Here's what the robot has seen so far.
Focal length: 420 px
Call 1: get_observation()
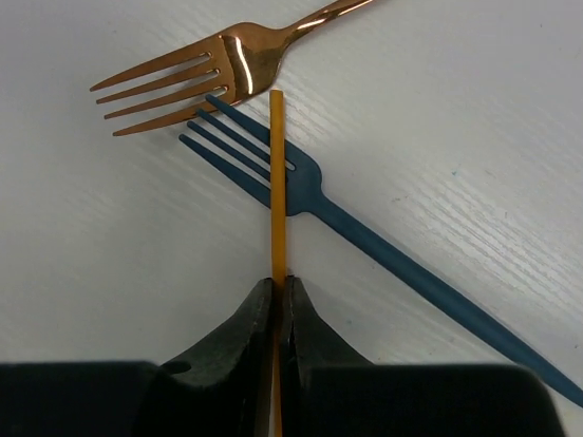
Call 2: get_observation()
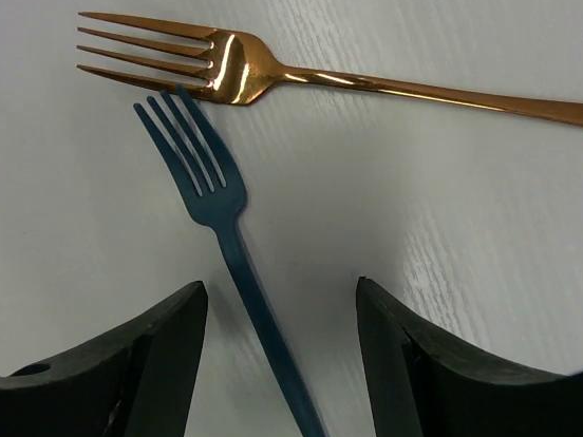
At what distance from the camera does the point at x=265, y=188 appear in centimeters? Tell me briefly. Close to 15.4cm.
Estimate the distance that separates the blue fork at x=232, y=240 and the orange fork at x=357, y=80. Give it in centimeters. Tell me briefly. About 7.1cm.
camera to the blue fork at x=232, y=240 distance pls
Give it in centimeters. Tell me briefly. 15.4cm from the camera.
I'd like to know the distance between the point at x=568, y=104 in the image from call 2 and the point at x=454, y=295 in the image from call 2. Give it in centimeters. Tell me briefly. The distance is about 7.5cm.
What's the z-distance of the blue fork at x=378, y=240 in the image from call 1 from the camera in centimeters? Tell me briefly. It's roughly 14.8cm from the lens.
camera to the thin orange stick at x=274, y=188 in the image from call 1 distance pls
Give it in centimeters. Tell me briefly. About 14.4cm from the camera.
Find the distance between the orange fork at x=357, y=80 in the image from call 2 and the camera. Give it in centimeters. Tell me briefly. Maybe 14.2cm.
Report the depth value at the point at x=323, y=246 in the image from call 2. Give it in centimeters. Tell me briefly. Roughly 15.6cm from the viewpoint.
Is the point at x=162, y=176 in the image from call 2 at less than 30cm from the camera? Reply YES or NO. YES
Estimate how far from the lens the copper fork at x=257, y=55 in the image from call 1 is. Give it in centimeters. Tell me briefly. 14.3cm or so.
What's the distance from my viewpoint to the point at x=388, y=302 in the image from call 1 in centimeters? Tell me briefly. Its depth is about 15.4cm.
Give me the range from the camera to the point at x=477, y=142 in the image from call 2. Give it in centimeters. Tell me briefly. Roughly 14.4cm.
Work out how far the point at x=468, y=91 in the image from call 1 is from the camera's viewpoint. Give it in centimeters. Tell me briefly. Maybe 14.5cm.
